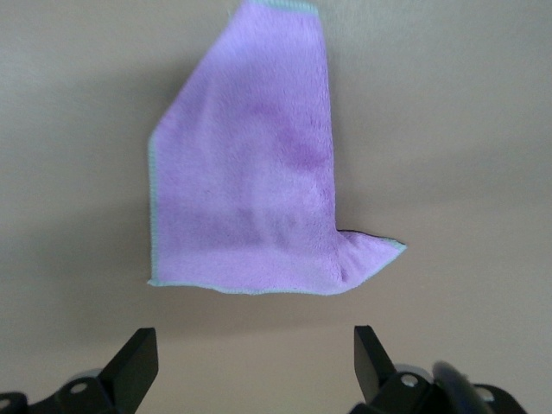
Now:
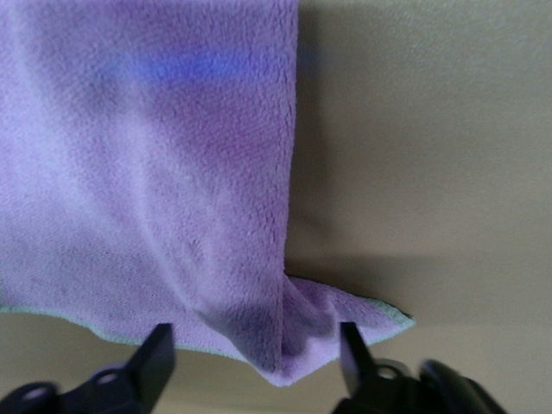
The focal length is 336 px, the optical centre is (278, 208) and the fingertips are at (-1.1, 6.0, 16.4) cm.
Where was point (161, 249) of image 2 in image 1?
[269, 222]
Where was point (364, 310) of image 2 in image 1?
[378, 243]
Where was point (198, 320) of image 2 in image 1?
[282, 269]
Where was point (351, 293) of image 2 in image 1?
[370, 235]
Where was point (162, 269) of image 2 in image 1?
[264, 237]
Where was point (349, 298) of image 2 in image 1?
[369, 237]
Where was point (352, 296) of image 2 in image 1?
[371, 236]
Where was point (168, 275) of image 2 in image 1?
[268, 240]
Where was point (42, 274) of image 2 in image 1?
[186, 257]
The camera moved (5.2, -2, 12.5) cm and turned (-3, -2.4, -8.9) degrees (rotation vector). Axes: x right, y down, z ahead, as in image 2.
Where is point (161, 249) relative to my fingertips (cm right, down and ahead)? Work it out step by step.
Match in image 1: (269, 222)
Lens distortion: small
Corrected for the turn = (269, 222) rotated by (3, 2.4, 8.9) degrees = (282, 204)
Shift in x = 282 − 161 = 121 px
Pixels from centre = 282 − 278 = 4 px
Depth = (focal length × move right − pixels from centre × move ahead) ÷ shift = (336 × 5.2 − 4 × 12.5) ÷ 121 = (1747.2 − 50) ÷ 121 = 1697.2 ÷ 121 = 14.0 cm
Right of the camera = (x − centre x) × depth ÷ focal length = (161 − 278) × 14.0 ÷ 336 = -4.9 cm
Down from the camera = (y − centre y) × depth ÷ focal length = (249 − 208) × 14.0 ÷ 336 = 1.7 cm
From the fingertips = (right, down, depth) − fingertips = (-4.9, 1.7, 14.0) − (-1.1, 6.0, 16.4) = (-3.8, -4.3, -2.4) cm
Would closing now pinch that exact spot? no
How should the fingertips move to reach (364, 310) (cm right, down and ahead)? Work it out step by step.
Match in image 1: (378, 243)
Lens distortion: small
Corrected for the turn = (378, 243) rotated by (3, 2.4, 8.9) degrees = (388, 242)
Shift in y = 242 − 310 = -68 px
Pixels from centre = 242 − 208 = 34 px
Depth = (focal length × move down − pixels from centre × move ahead) ÷ shift = (336 × (-2) − 34 × 12.5) ÷ (-68) = (-672 − 425) ÷ (-68) = -1097 ÷ (-68) = 16.1 cm
Right of the camera = (x − centre x) × depth ÷ focal length = (364 − 278) × 16.1 ÷ 336 = 4.1 cm
Down from the camera = (y − centre y) × depth ÷ focal length = (310 − 208) × 16.1 ÷ 336 = 4.9 cm
From the fingertips = (right, down, depth) − fingertips = (4.1, 4.9, 16.1) − (-1.1, 6.0, 16.4) = (5.2, -1.1, -0.3) cm
Would closing now pinch that exact spot? no
